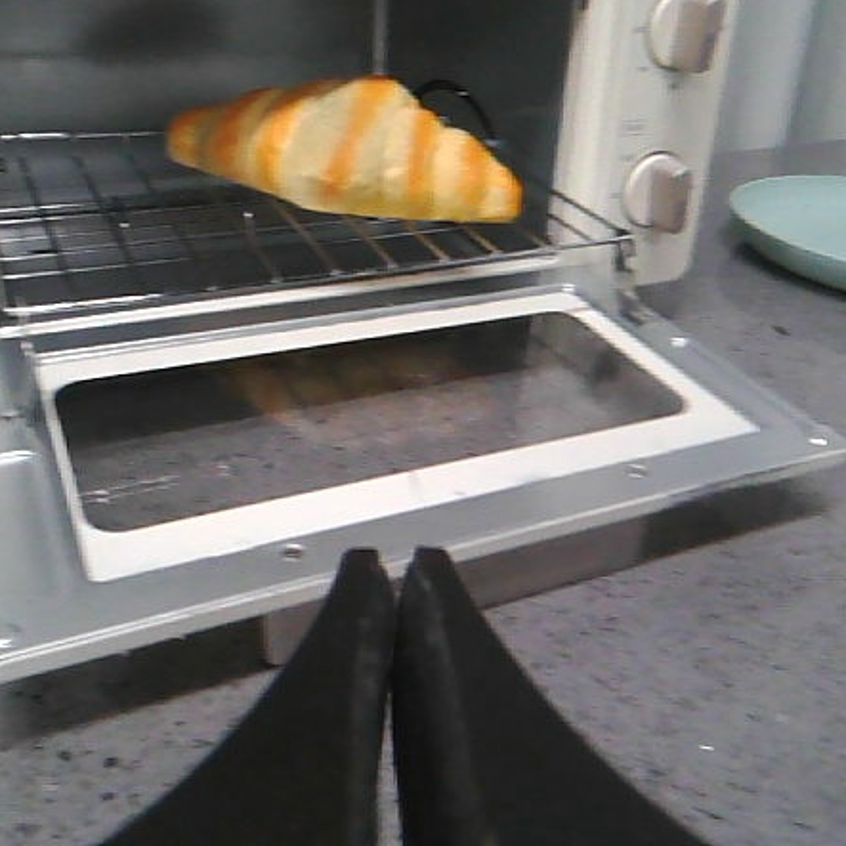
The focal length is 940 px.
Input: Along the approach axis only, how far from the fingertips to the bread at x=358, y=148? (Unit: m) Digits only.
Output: 0.285
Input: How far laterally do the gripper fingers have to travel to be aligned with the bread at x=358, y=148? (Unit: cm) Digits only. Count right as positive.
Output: -1.0
